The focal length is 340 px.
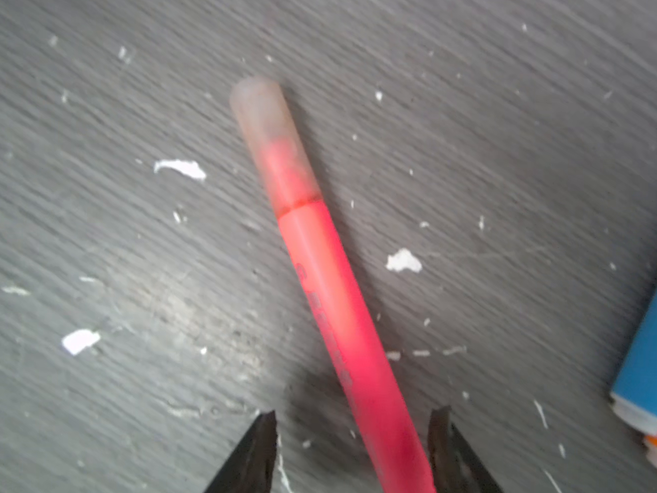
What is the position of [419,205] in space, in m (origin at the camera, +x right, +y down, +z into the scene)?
(0.029, -0.012, 0.105)

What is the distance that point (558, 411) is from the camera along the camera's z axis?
10.5cm

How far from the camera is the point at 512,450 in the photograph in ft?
0.35

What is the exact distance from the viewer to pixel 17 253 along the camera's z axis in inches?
4.52

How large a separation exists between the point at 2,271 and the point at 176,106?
0.07m

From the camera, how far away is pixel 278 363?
11.1 centimetres

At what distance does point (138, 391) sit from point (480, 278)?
0.12 metres

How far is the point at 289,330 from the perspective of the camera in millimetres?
110

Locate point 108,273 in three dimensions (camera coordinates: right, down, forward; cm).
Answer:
(-6.9, 0.8, 11.3)

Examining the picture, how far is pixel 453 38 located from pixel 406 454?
0.12 meters

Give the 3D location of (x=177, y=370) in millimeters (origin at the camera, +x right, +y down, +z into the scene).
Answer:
(-48, 37, 113)

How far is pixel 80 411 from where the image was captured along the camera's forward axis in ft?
0.38

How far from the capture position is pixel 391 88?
0.10 m

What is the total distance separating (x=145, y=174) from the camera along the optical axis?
0.11m

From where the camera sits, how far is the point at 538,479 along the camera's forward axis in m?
0.11

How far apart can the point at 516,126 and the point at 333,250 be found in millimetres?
70

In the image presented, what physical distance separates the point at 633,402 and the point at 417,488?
6.9 cm

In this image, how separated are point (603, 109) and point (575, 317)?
6.3 cm
